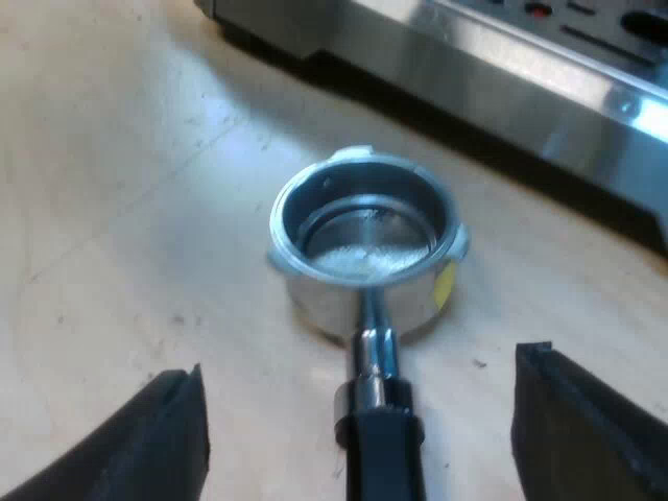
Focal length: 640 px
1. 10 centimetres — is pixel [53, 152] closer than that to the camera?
no
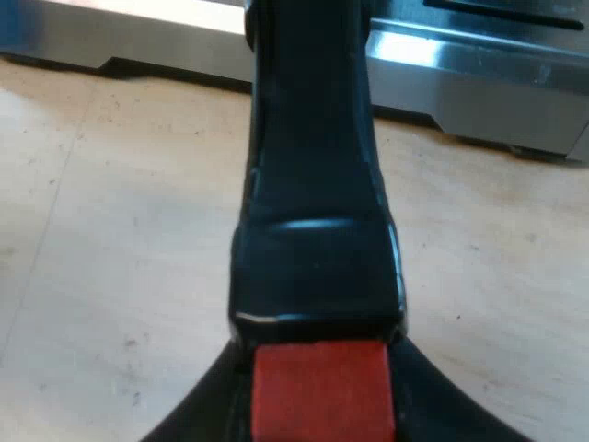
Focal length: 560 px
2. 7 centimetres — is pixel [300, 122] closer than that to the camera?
no
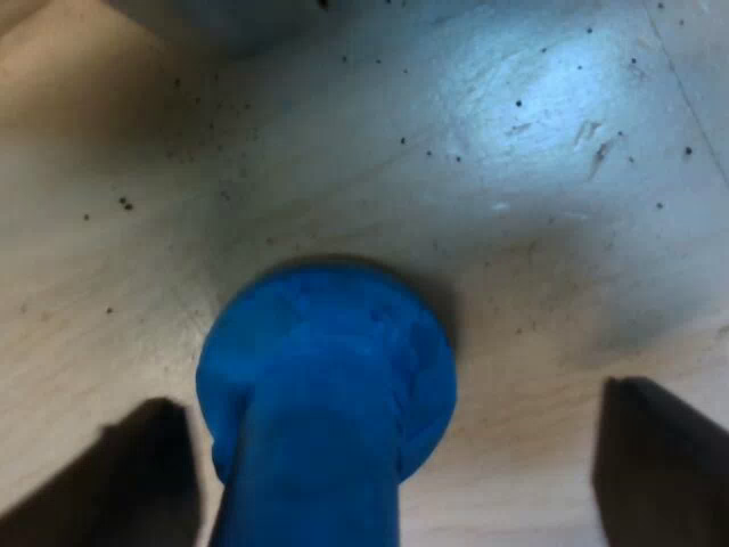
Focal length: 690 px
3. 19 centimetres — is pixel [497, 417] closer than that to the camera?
yes
